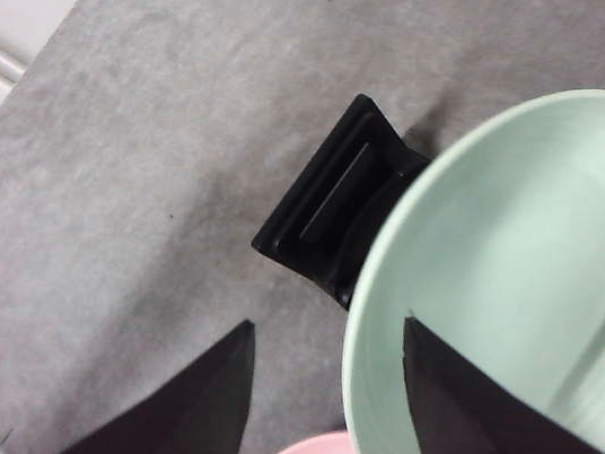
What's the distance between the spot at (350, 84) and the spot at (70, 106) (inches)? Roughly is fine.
13
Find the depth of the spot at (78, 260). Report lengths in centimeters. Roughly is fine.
49
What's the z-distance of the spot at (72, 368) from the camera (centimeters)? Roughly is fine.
45
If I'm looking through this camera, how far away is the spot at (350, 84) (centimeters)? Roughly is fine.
41
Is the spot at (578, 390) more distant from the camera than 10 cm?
Yes
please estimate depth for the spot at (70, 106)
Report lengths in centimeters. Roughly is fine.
57
